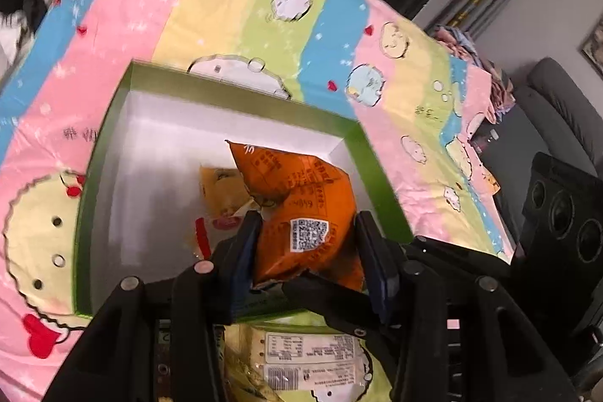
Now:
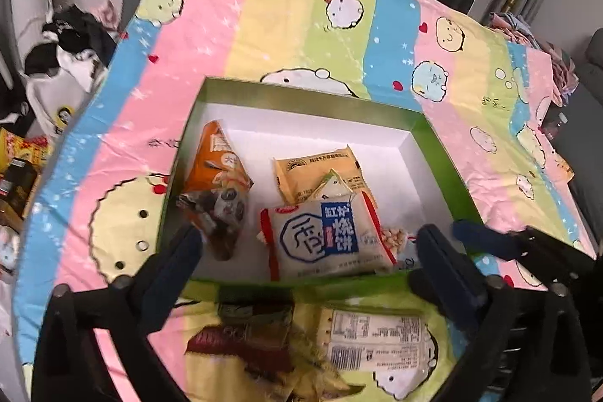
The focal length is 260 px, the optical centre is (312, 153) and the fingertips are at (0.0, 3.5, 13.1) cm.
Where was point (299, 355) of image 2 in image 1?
[239, 385]
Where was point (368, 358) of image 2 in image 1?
[305, 378]
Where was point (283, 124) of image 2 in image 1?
[210, 120]
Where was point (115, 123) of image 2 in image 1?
[32, 105]
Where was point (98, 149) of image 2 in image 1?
[12, 138]
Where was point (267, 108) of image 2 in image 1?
[194, 100]
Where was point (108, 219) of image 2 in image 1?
[22, 226]
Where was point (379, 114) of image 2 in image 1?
[312, 119]
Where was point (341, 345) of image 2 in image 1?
[277, 366]
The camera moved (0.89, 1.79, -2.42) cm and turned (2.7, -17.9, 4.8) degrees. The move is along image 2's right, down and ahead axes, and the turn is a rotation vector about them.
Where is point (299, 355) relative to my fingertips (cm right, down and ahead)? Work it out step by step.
Match in image 1: (239, 385)
Lens distortion: too large to triangulate
Estimated depth ≈ 12.5 cm
Right of the camera ≈ -0.8 cm
Down from the camera ≈ 12.6 cm
From the fingertips = (right, down, depth) − fingertips = (-0.8, 12.6, 12.5) − (0.0, 3.5, 13.1) = (-0.8, 9.1, -0.6) cm
Between the fingers? no
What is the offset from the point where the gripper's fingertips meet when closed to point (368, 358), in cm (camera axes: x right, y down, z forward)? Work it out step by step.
Match in image 1: (305, 378)
Lens distortion: too large to triangulate
Estimated depth ≈ 15.3 cm
Right of the camera ≈ 4.4 cm
Down from the camera ≈ 16.1 cm
From the fingertips = (right, down, depth) − fingertips = (4.4, 16.1, 15.3) − (0.0, 3.5, 13.1) = (4.4, 12.6, 2.2) cm
Between the fingers? no
